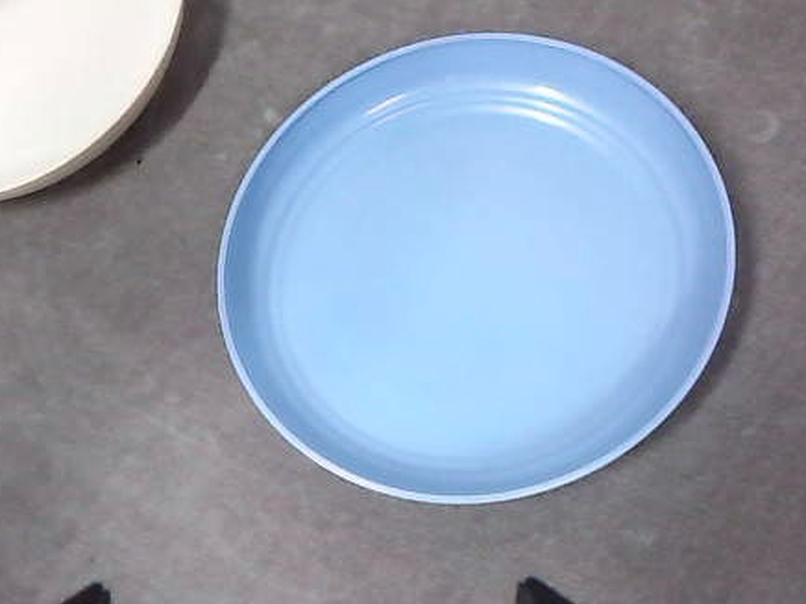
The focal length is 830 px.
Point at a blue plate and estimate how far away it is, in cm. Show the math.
Position in the image: (479, 265)
Edge pixels: (219, 268), (734, 268)
Size in the image = 734 − 219 = 515 px
Actual size ≈ 20.0 cm
Distance from the camera = focal length × actual size ÷ size in the image = 830 × 20.0 ÷ 515 = 32.2 cm
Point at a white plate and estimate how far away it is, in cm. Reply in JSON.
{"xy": [2, 72], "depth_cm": 43.4}
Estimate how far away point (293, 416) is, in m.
0.335
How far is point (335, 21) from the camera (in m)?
0.404
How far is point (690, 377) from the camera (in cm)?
29.9
